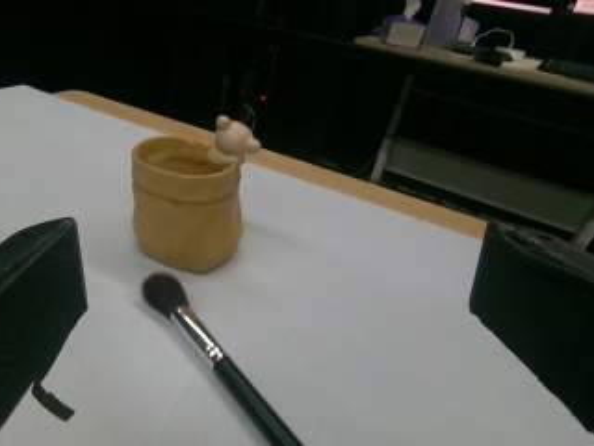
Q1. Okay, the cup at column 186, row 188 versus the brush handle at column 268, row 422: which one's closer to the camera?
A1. The brush handle

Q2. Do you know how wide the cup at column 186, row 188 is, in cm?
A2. ~7.6 centimeters

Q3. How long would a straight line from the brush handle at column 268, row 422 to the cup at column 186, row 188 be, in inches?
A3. ~5.7 inches

